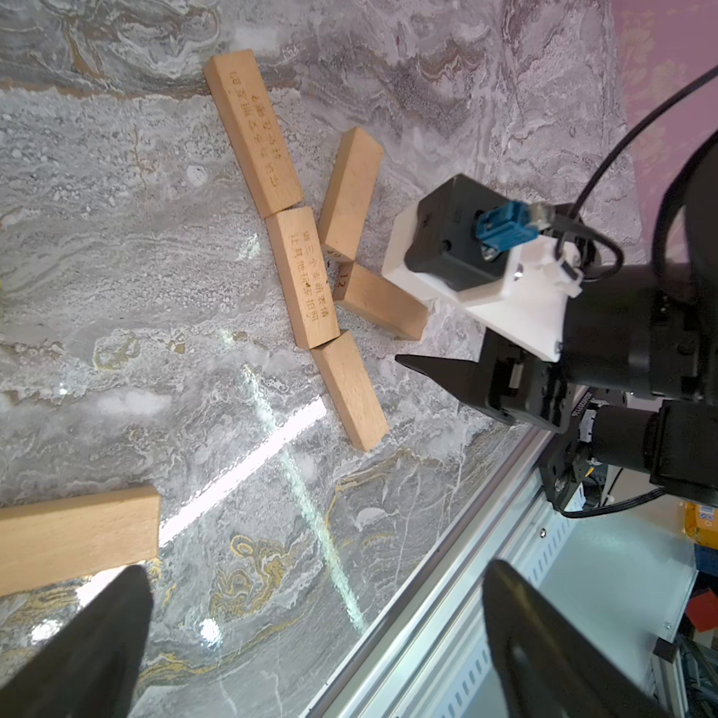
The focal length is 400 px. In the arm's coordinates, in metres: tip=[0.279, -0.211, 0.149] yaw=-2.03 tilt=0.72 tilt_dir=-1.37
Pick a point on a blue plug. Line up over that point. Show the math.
Blue plug: at (505, 227)
Going straight down, the gripper lands at: (166, 445)
Gap right in the picture ≈ 0.080 m
Gap up in the picture ≈ 0.088 m
Picture right, in the arm's axes = (cos(yaw), sin(yaw)) = (cos(-2.03), sin(-2.03)) = (-0.443, -0.896)
Picture up, in the arm's axes = (-sin(yaw), cos(yaw)) = (0.896, -0.443)
Move = gap right × picture right + gap up × picture up = 0.080 × (-0.443, -0.896) + 0.088 × (0.896, -0.443) = (0.043, -0.111) m
Target = tip + move = (0.279, -0.211) + (0.043, -0.111) = (0.322, -0.322) m
Distance to move = √(0.043² + (-0.111)²) = 0.119 m
Lined up before the move (within 0.02 m)? 0.119 ≥ 0.02, so no
